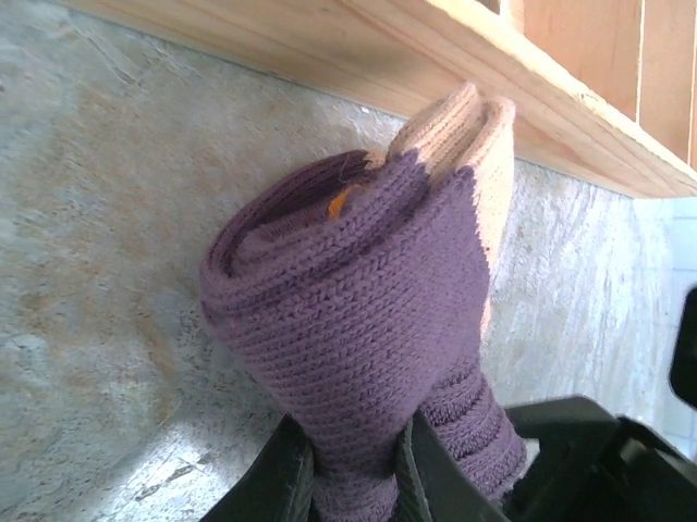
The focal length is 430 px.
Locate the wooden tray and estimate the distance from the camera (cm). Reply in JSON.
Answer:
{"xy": [457, 65], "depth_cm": 10.0}

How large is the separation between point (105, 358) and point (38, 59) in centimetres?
5.8

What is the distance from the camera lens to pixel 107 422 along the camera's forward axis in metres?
0.09

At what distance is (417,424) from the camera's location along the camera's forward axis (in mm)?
73

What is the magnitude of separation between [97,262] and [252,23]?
5.6 centimetres

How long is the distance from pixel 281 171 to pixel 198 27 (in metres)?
0.04

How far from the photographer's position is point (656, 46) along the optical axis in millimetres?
246

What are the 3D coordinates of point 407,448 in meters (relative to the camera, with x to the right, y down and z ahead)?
(0.009, 0.029, 0.066)

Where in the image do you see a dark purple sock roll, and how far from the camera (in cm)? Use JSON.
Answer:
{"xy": [359, 283], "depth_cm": 6.4}

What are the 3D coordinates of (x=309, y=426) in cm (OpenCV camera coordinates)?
(-0.6, 2.7, 7.1)

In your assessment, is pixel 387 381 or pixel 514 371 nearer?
pixel 387 381

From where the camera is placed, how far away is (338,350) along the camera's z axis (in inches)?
2.58

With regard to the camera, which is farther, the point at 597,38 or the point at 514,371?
the point at 514,371

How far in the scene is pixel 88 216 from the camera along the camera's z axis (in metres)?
0.08

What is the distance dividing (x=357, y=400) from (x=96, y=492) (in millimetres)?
61

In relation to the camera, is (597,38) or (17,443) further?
(597,38)

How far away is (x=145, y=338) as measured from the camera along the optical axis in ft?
0.30

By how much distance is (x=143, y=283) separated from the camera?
9.1 cm

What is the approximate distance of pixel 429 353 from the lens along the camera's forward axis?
0.08 meters
